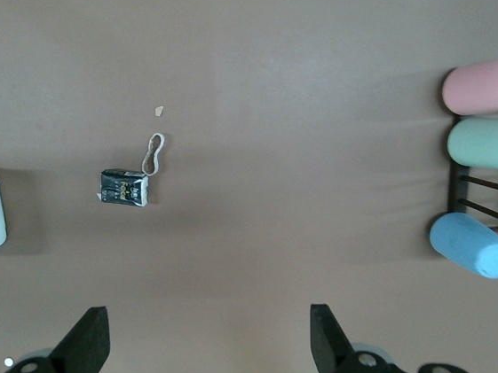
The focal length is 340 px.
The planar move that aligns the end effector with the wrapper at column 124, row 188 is sixteen centimetres to the left and one centimetre up.
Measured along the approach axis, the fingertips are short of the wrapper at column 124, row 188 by forty centimetres.
